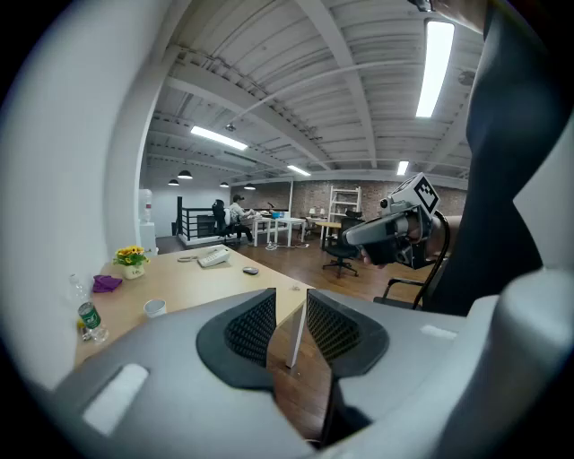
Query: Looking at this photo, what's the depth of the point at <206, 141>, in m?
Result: 2.816 metres
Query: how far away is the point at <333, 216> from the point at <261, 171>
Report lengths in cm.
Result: 360.7 centimetres
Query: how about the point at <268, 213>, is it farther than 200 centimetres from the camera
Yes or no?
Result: yes
